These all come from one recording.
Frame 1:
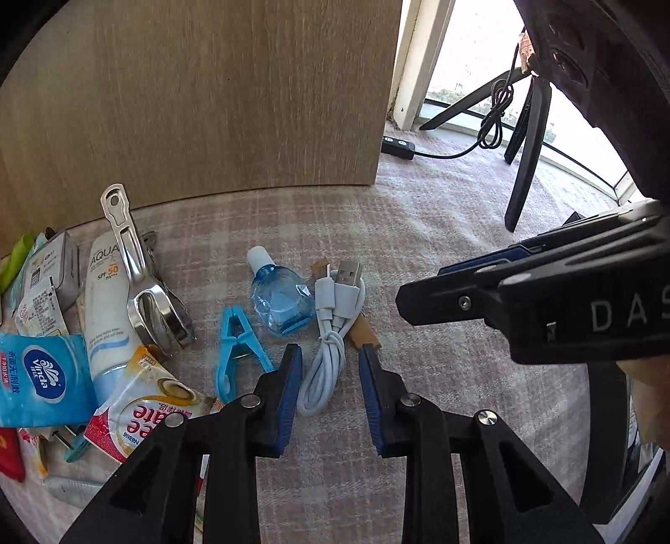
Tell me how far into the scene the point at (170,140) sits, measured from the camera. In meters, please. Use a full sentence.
The range from the camera to the point at (170,140) is 0.133 m.
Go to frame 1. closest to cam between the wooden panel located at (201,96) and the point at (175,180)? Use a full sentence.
Of the wooden panel located at (201,96) and the point at (175,180), the camera is closer to the wooden panel located at (201,96).
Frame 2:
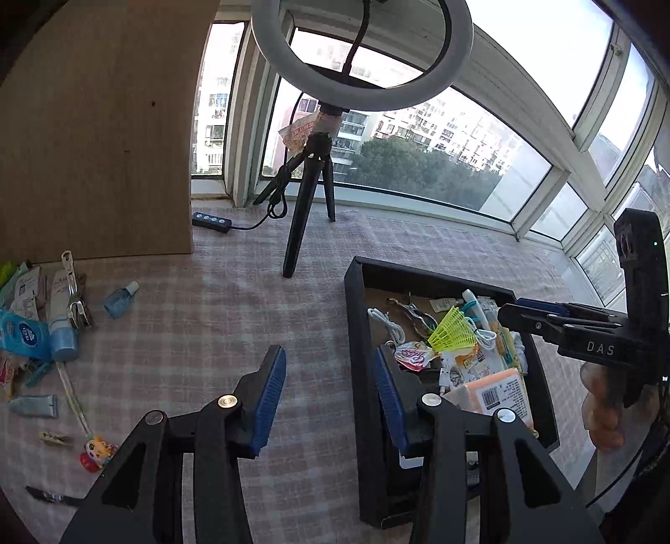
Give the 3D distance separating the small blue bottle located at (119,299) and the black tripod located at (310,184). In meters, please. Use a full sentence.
Measured point to point, the small blue bottle located at (119,299) and the black tripod located at (310,184) are 0.276 m apart.
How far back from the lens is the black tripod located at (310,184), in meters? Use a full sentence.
In camera coordinates, the black tripod located at (310,184) has a depth of 0.298 m.
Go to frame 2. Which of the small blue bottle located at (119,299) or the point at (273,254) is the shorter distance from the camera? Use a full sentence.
Between the small blue bottle located at (119,299) and the point at (273,254), the one more in the foreground is the small blue bottle located at (119,299).
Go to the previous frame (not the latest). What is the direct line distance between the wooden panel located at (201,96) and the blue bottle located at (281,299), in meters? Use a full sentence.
The distance of the wooden panel located at (201,96) from the blue bottle located at (281,299) is about 0.141 m.
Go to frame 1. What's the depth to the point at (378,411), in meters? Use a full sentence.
Measured from the camera, the point at (378,411) is 0.075 m away.
